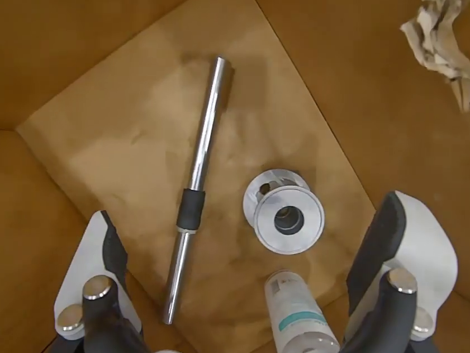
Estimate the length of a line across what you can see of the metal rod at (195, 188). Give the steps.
Actual size ≈ 22.7 cm
Endpoints: (165, 323), (224, 59)
Size in pixels = √((224 − 165)² + (323 − 59)²) = 271 px
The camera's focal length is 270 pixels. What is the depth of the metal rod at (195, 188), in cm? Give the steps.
Distance from the camera = focal length × actual size / size in pixels = 270 × 22.7 / 271 = 22.6 cm
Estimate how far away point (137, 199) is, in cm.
23.1
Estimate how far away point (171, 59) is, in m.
0.21
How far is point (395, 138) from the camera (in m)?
0.15
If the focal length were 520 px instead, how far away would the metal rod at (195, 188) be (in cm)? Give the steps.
Distance from the camera = focal length × actual size / size in pixels = 520 × 22.7 / 271 = 43.6 cm
